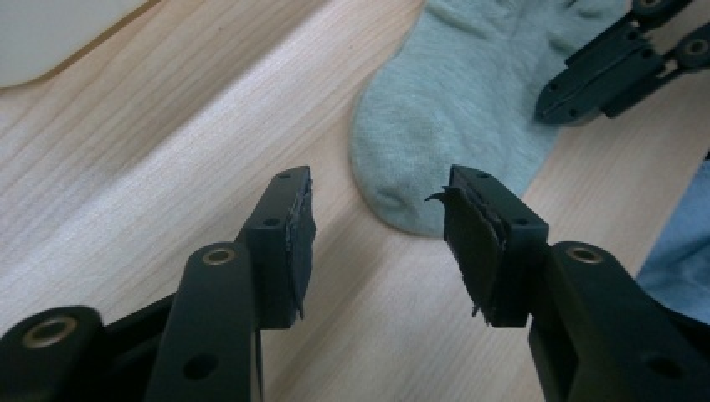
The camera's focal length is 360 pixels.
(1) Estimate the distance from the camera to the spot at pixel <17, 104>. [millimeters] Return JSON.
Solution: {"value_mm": 120}
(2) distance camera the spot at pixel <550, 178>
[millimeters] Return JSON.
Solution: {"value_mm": 156}
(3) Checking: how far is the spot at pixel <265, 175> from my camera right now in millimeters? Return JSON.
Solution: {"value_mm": 132}
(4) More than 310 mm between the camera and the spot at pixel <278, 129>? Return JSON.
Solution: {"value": false}
